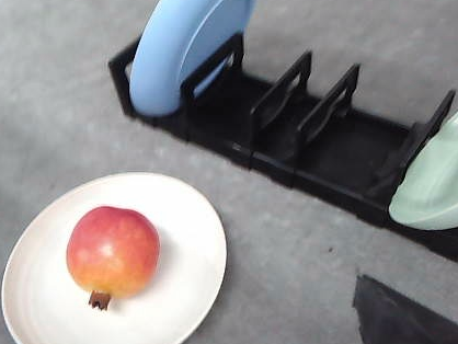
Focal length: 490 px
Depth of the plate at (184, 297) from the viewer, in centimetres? Somewhere near 42.3 centimetres.
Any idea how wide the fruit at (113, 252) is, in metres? 0.080 metres or so.
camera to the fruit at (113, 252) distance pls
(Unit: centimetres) Around 39.1 centimetres.
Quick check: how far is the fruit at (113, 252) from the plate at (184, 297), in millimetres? About 78 millimetres.
